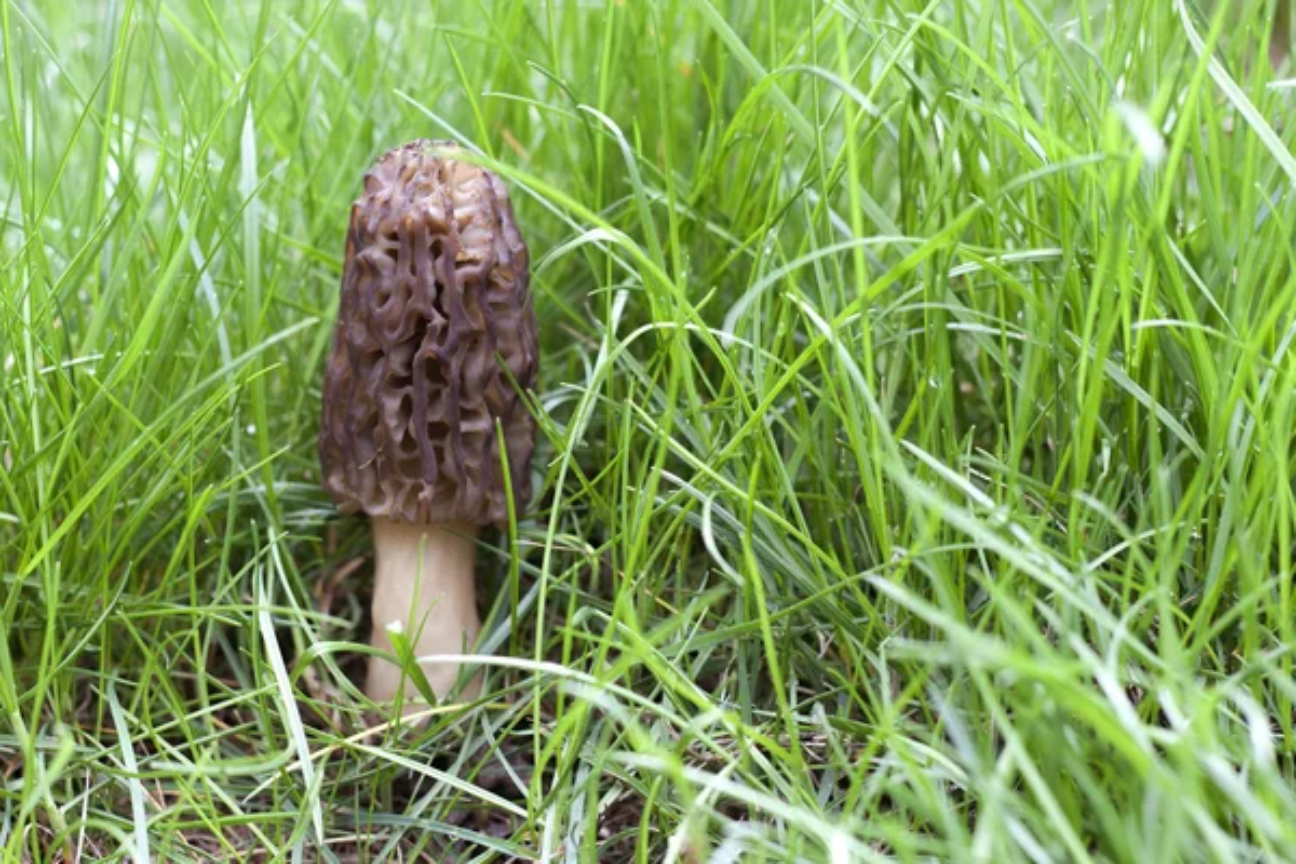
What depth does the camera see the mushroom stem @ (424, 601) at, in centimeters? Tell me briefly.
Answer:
Close to 33.8 cm.
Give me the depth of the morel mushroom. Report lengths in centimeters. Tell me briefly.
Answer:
Somewhere near 32.1 cm.
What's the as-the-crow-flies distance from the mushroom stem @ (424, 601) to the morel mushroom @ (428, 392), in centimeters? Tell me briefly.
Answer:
Estimated: 3.8 cm.
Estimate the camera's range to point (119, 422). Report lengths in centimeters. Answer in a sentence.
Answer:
The camera is 32.0 cm from point (119, 422).
